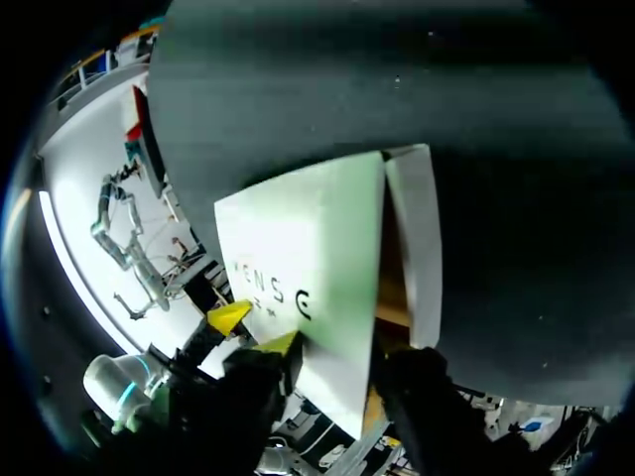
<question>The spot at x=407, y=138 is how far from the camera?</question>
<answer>3.2 inches</answer>
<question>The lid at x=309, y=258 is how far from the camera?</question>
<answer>3.7 inches</answer>
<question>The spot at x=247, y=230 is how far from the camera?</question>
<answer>5.5 inches</answer>
